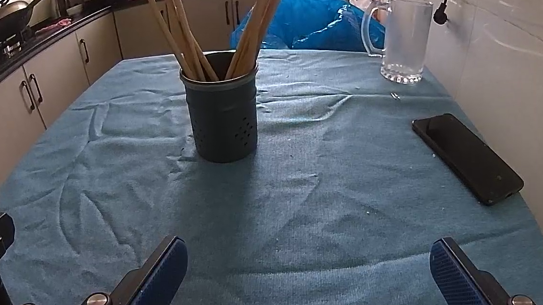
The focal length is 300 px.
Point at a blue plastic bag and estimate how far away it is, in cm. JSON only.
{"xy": [312, 17], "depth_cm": 82.1}
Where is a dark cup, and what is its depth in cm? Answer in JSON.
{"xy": [221, 108], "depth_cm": 27.4}
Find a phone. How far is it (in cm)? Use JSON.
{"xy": [490, 180], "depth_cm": 29.1}
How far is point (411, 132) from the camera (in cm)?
37.8
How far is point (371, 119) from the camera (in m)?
0.40
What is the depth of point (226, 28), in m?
1.41
